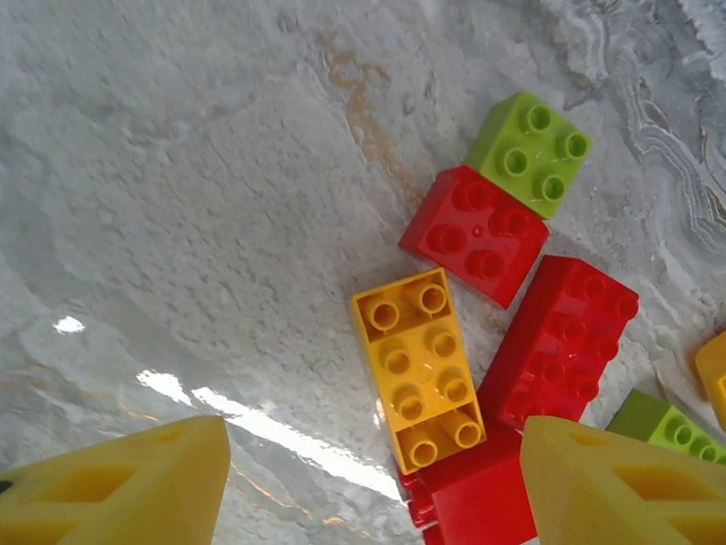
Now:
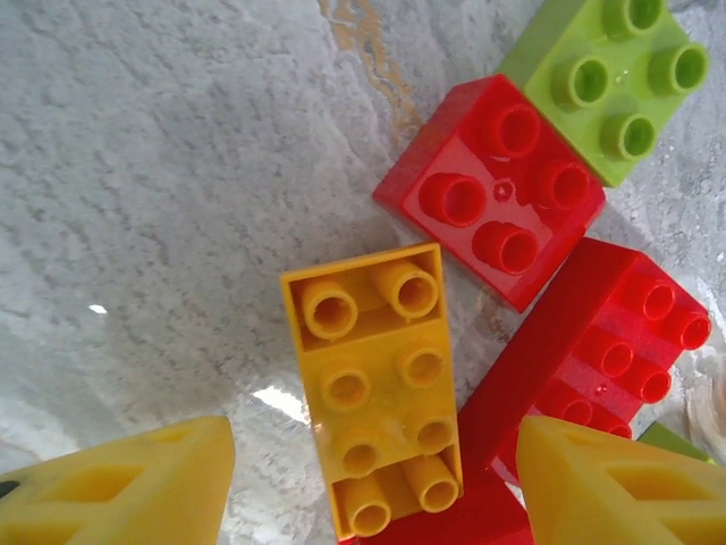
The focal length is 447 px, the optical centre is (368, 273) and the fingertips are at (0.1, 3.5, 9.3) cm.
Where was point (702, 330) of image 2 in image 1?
[633, 306]
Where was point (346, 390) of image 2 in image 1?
[398, 365]
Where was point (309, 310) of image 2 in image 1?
[370, 314]
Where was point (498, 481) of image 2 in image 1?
[509, 428]
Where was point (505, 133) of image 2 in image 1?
[471, 197]
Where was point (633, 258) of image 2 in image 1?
[573, 263]
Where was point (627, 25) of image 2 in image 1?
[532, 129]
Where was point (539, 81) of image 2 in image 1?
[488, 164]
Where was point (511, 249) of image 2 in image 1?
[487, 265]
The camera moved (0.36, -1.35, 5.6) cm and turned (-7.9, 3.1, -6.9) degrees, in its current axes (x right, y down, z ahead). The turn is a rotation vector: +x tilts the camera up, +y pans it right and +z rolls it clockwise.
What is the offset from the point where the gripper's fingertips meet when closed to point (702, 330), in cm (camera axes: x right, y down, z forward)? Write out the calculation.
Match in image 1: (633, 306)
Lens distortion: small
Corrected for the turn = (633, 306) rotated by (7.9, -3.1, 6.9) degrees = (598, 273)
Shift in x = 598 - 702 = -104 px
Pixels from centre = 598 - 368 = 230 px
Depth = (focal length * move right - pixels from centre * move ahead) / shift = (447 * 0.36 - 230 * 5.6) / (-104) = (160.92 - 1288) / (-104) = -1127.08 / (-104) = 10.8 cm
Right of the camera: about 8.2 cm
Down from the camera: about 1.4 cm
From the fingertips = (right, down, depth) - fingertips = (8.2, 1.4, 10.8) - (0.1, 3.5, 9.3) = (8.1, -2.1, 1.5) cm
Would closing now pinch that exact spot? no
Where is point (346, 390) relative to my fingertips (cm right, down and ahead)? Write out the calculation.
Match in image 1: (398, 365)
Lens distortion: small
Corrected for the turn = (398, 365) rotated by (7.9, -3.1, 6.9) degrees = (366, 304)
Shift in y = 304 - 390 = -86 px
Pixels from centre = 304 - 273 = 31 px
Depth = (focal length * move down - pixels from centre * move ahead) / shift = (447 * (-1.35) - 31 * 5.6) / (-86) = (-603.45 - 173.6) / (-86) = -777.05 / (-86) = 9.0 cm
Right of the camera = (x - centre x) * depth / focal length = (346 - 368) * 9.0 / 447 = -0.4 cm
Down from the camera = (y - centre y) * depth / focal length = (390 - 273) * 9.0 / 447 = 2.4 cm
From the fingertips = (right, down, depth) - fingertips = (-0.4, 2.4, 9.0) - (0.1, 3.5, 9.3) = (-0.5, -1.1, -0.3) cm
Would closing now pinch that exact spot? maybe
